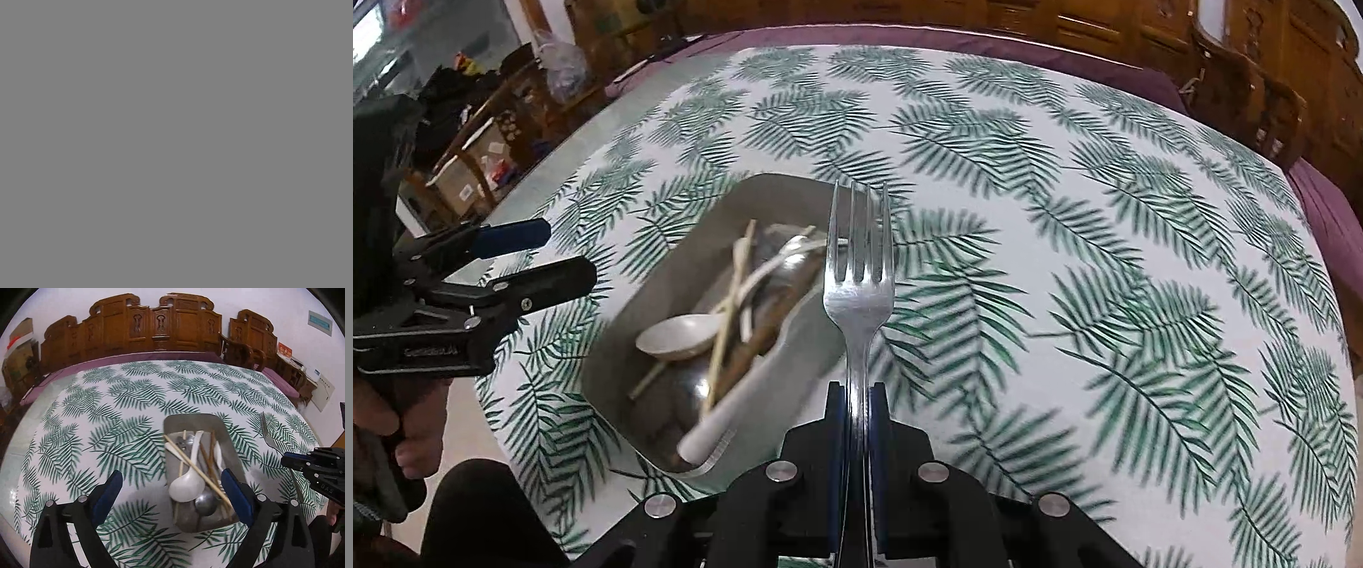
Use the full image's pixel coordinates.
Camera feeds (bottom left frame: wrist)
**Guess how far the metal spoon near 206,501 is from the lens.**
approximately 8.0 inches

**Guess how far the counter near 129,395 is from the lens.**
approximately 15.3 inches

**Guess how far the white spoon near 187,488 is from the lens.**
approximately 7.7 inches

